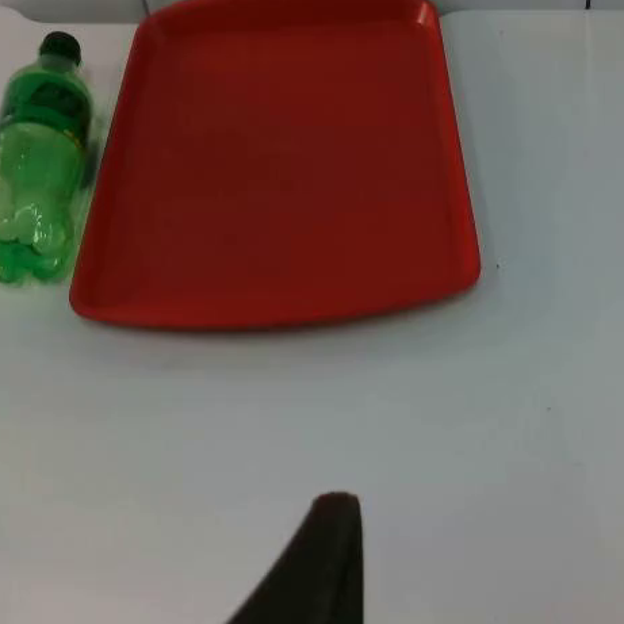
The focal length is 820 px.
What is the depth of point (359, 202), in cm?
56.8
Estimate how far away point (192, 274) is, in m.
0.53
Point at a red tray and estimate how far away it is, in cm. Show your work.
Position in the image: (279, 152)
Edge pixels: (101, 165), (459, 139)
Span in pixels = √((459 − 101)² + (165 − 139)²) = 359 px
True span ≈ 25.5 cm
Distance = focal length × true span / span in pixels = 820 × 25.5 / 359 = 58.2 cm
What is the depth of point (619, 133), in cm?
61.1
